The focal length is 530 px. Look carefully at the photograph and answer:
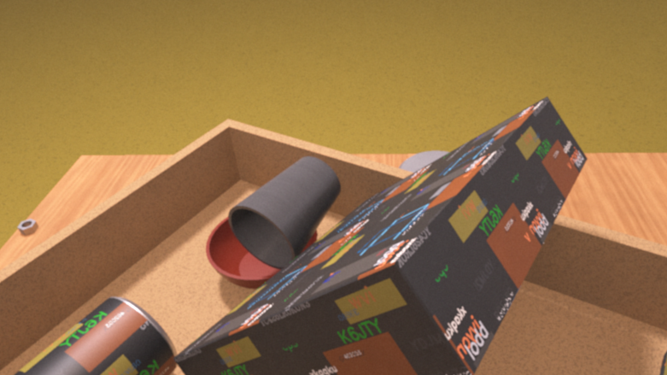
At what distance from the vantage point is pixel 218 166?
588mm

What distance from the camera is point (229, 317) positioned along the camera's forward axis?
34.7 cm

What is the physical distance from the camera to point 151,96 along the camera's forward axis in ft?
7.590

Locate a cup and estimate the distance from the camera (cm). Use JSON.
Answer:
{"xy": [286, 210], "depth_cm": 42.9}

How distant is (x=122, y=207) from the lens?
49.3 cm

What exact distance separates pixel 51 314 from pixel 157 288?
0.088 meters

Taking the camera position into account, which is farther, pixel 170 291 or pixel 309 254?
pixel 170 291

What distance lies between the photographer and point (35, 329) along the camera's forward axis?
451 millimetres

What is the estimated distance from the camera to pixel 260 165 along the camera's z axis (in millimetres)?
591

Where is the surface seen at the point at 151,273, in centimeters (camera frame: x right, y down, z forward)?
(-17.4, 8.3, 51.2)

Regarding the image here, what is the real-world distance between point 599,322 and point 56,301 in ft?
1.494

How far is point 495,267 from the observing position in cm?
24.7

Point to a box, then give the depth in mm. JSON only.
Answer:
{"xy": [398, 278], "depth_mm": 205}

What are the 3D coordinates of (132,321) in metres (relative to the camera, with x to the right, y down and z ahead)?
(-0.140, 0.094, 0.374)

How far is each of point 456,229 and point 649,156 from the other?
48.7 centimetres

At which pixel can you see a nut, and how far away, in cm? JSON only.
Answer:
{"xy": [28, 226], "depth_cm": 57.6}

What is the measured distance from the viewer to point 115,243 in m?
0.498

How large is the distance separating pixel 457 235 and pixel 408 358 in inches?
2.28

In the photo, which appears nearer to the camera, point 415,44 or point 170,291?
point 170,291
